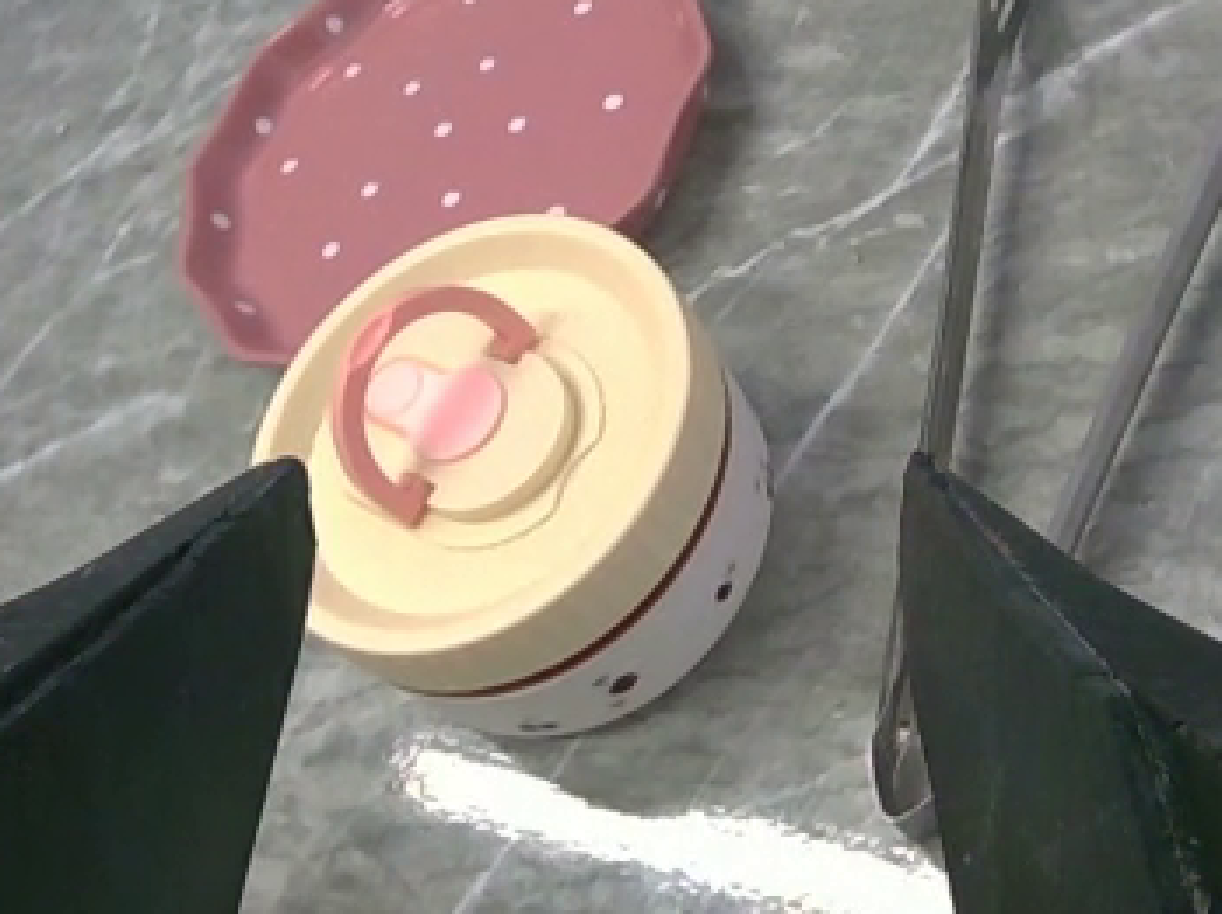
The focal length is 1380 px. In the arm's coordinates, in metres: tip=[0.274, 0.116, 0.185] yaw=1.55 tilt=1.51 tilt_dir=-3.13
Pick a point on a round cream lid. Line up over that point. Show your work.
Round cream lid: pixel (505, 411)
Going straight down, the gripper lands at: (981, 887)
Error right in the picture ≈ -0.080 m
Error up in the picture ≈ 0.095 m
Picture right, in the arm's axes = (cos(yaw), sin(yaw)) = (cos(1.55), sin(1.55)) = (0.021, 1.000)
Picture up, in the arm's axes = (-sin(yaw), cos(yaw)) = (-1.000, 0.021)
Move = error right × picture right + error up × picture up = -0.080 × (0.021, 1.000) + 0.095 × (-1.000, 0.021) = (-0.097, -0.078) m
New position = tip + move = (0.274, 0.116) + (-0.097, -0.078) = (0.177, 0.038) m
Length of the move = √((-0.097)² + (-0.078)²) = 0.124 m
Lined up already (within 0.02 m)? 0.124 ≥ 0.02, so no
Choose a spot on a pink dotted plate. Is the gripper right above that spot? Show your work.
Pink dotted plate: pixel (505, 68)
Going straight down, the gripper lands at: (981, 887)
Error right in the picture ≈ -0.123 m
Error up in the picture ≈ 0.273 m
Picture right, in the arm's axes = (cos(yaw), sin(yaw)) = (cos(1.55), sin(1.55)) = (0.021, 1.000)
Picture up, in the arm's axes = (-sin(yaw), cos(yaw)) = (-1.000, 0.021)
Move = error right × picture right + error up × picture up = -0.123 × (0.021, 1.000) + 0.273 × (-1.000, 0.021) = (-0.276, -0.117) m
New position = tip + move = (0.274, 0.116) + (-0.276, -0.117) = (-0.002, -0.001) m
Length of the move = √((-0.276)² + (-0.117)²) = 0.300 m
Lined up (within 0.02 m)? 0.300 ≥ 0.02, so no
